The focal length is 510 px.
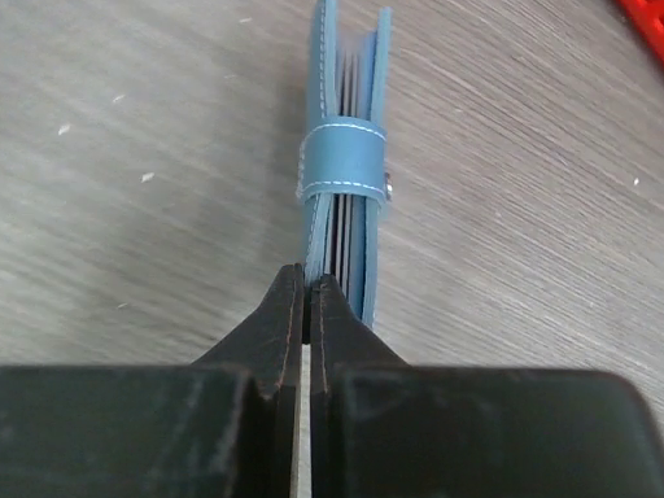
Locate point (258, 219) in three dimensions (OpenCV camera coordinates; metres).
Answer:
(-0.030, -0.012, 0.206)

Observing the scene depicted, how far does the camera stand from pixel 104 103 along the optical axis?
18.8 centimetres

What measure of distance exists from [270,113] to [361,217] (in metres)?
0.09

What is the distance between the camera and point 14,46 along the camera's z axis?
17.8 cm

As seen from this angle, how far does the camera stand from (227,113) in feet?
0.67

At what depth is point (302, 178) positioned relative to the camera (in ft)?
0.48

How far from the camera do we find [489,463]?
0.104 feet

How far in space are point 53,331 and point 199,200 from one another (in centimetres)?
7.1

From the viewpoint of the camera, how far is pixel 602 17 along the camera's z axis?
0.889ft

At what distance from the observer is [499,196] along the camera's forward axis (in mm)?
245

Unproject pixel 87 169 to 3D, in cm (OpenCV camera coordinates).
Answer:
(-9.1, -3.0, 18.5)

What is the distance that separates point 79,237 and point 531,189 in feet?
0.67

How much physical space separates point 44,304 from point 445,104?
18.8cm

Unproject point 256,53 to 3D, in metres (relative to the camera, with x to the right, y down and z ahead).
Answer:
(-0.032, -0.082, 0.208)

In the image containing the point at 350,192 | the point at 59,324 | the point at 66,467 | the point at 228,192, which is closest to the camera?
the point at 66,467

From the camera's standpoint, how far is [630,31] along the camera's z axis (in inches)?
10.90

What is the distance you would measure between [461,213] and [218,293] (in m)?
0.12

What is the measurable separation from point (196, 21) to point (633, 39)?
236 millimetres

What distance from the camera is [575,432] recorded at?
1.30 inches

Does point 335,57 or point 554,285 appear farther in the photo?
point 554,285

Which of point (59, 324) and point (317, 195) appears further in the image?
point (59, 324)

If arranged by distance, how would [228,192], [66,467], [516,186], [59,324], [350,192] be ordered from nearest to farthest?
[66,467]
[350,192]
[59,324]
[228,192]
[516,186]

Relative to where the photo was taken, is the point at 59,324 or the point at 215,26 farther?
the point at 215,26
